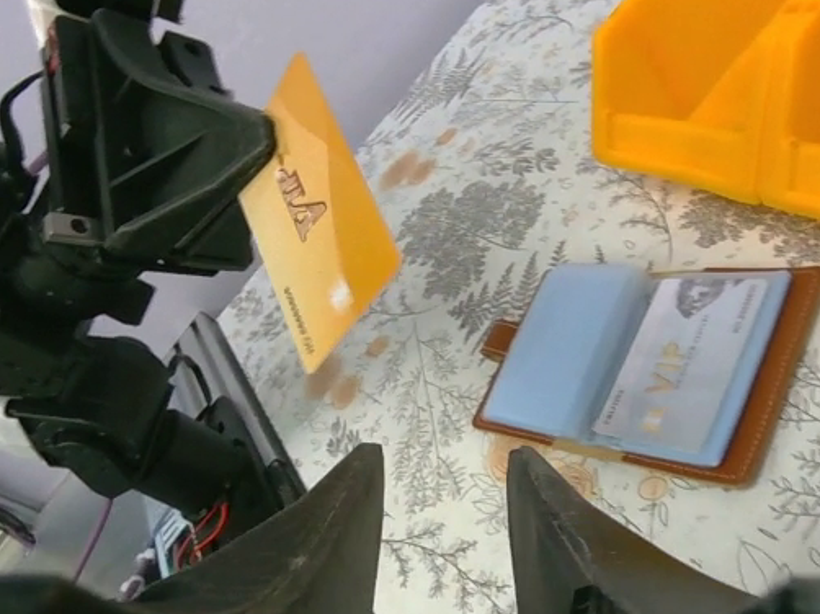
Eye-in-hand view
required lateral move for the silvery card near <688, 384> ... Right.
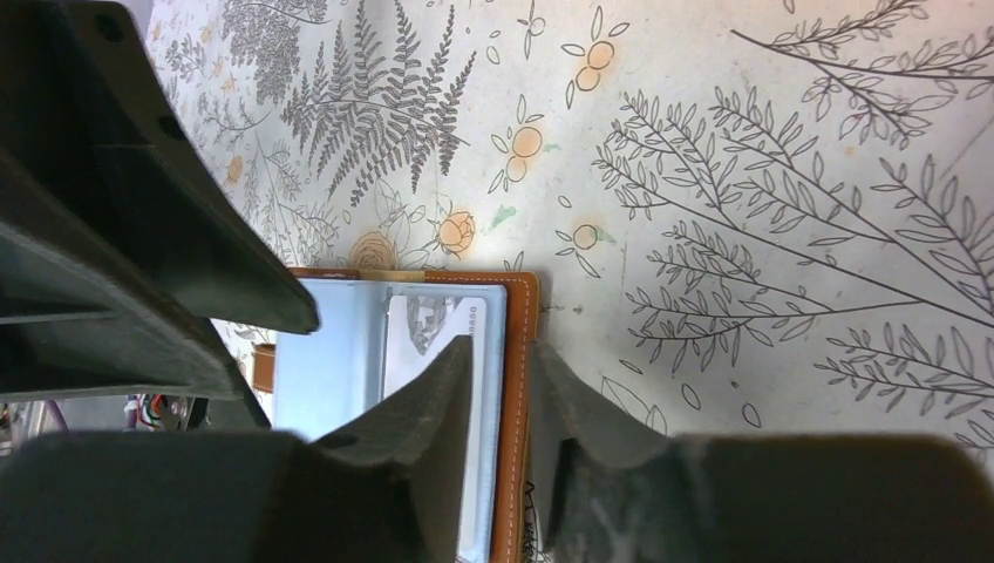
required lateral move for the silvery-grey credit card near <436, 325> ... Left.
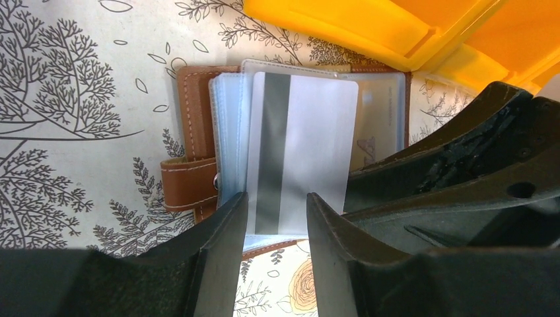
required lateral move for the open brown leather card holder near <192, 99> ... Left.
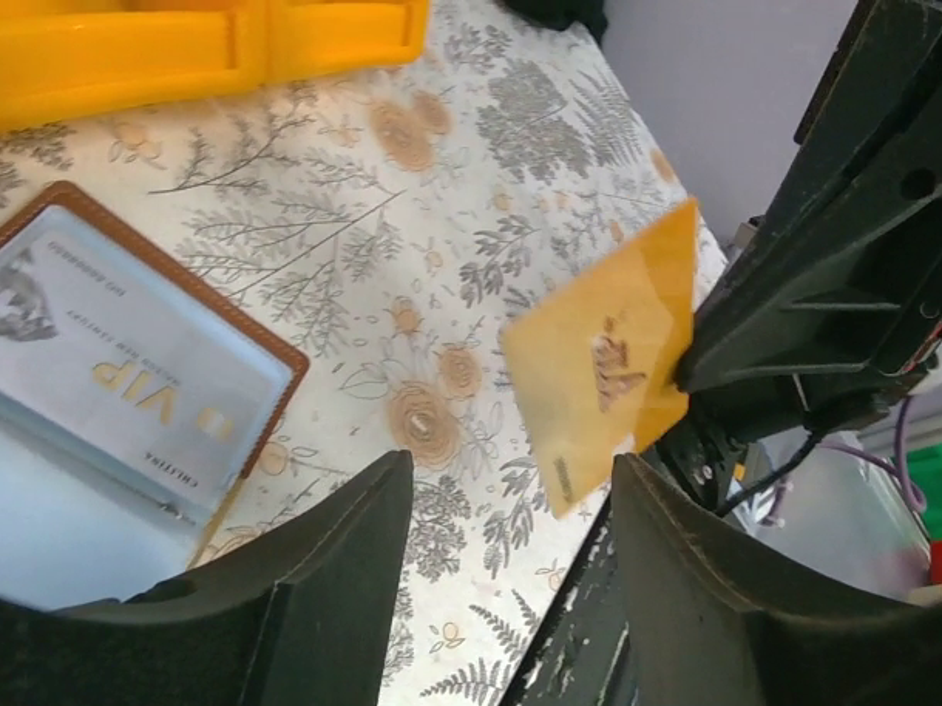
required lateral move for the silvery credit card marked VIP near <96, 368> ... Left.
